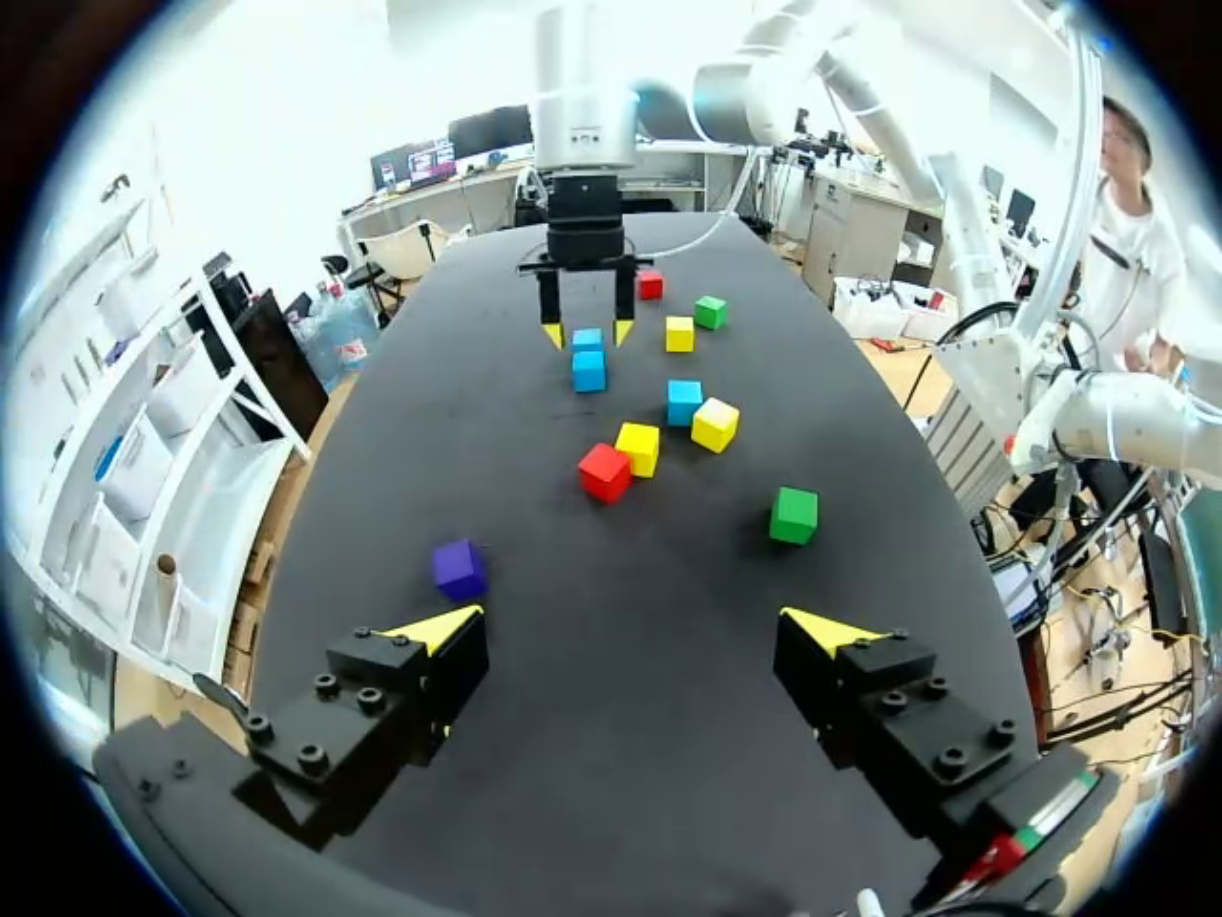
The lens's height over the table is 267 mm.
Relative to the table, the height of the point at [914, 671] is 191 mm.
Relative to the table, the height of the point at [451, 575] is 29 mm.
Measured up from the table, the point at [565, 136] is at 247 mm.
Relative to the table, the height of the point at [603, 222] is 159 mm.
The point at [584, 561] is 0 mm above the table.
